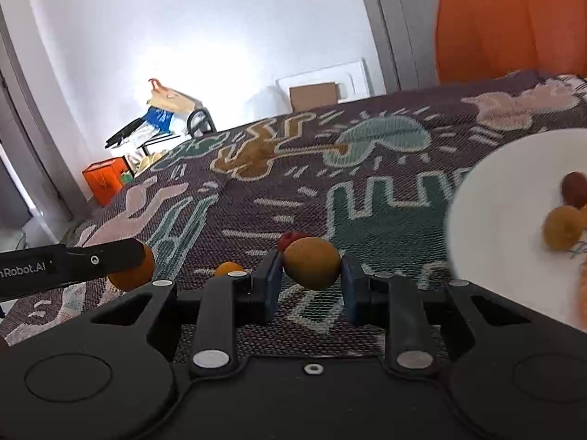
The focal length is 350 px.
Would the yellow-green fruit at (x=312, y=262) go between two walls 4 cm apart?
Yes
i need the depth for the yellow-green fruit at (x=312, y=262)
12.0 cm
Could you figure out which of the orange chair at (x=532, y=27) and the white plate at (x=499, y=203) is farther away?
The orange chair
